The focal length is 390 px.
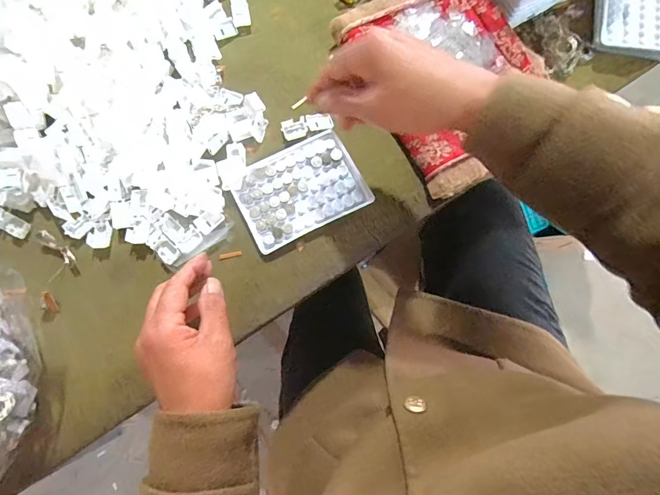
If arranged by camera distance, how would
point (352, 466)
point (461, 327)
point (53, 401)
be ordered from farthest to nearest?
point (461, 327) → point (53, 401) → point (352, 466)

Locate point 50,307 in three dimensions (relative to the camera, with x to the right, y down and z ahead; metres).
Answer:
(-0.270, 0.058, 0.360)

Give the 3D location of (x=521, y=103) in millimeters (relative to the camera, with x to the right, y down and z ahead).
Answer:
(114, -87, 245)

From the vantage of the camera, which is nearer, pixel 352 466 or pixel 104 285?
pixel 352 466

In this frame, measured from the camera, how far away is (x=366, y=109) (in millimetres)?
292

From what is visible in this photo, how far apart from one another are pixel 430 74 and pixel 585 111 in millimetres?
93

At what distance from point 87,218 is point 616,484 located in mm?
445

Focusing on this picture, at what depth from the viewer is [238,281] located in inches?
15.28

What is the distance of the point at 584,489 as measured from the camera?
0.181 meters

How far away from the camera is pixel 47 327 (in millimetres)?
363

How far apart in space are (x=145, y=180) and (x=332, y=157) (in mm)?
193

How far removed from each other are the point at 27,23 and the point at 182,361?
0.376 m

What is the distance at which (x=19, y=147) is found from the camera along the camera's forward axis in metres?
0.367

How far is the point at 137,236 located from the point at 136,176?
0.060 meters

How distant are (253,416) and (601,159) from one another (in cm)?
28.7

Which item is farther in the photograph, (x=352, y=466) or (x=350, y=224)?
(x=350, y=224)

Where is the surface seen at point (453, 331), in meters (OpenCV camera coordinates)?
(0.143, 0.099, 0.470)

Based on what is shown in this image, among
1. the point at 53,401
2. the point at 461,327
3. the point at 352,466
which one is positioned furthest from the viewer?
the point at 461,327

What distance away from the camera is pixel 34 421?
1.112ft

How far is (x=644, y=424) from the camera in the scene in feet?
0.627

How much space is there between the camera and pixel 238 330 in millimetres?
378

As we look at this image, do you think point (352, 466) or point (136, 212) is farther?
point (136, 212)

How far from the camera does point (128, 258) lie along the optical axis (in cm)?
38.7
